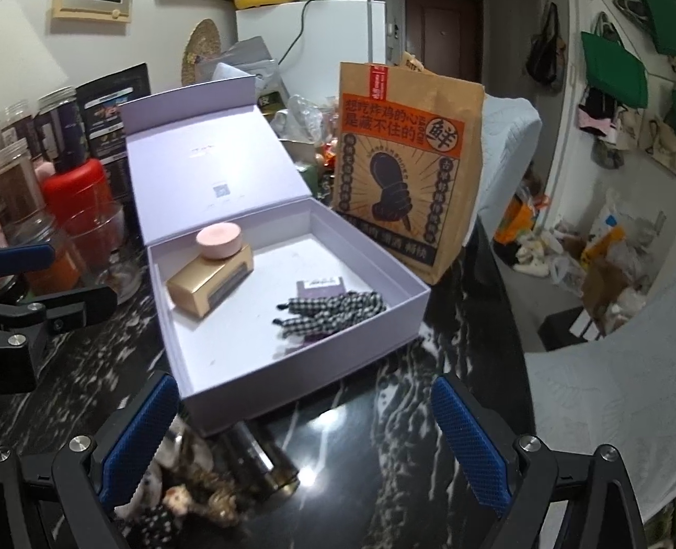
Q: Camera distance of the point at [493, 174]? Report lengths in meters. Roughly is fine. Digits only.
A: 0.54
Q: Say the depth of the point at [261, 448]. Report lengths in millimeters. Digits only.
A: 174
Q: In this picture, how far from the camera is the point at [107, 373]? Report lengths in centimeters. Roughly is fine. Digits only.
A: 25
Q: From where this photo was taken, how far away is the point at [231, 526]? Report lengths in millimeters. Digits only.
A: 163
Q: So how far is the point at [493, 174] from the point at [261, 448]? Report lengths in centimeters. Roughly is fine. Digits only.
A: 58
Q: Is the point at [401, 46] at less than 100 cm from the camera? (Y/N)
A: N
